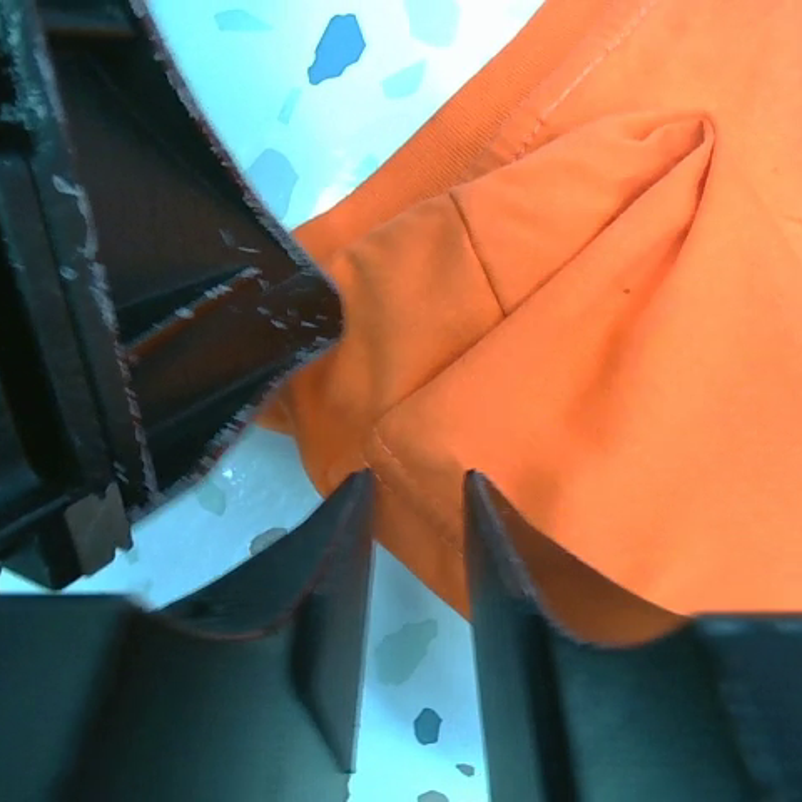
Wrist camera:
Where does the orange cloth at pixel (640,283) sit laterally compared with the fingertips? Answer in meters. Right: 0.050 m.
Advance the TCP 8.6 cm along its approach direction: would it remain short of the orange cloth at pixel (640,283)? No.
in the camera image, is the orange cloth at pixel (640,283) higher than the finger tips Yes.
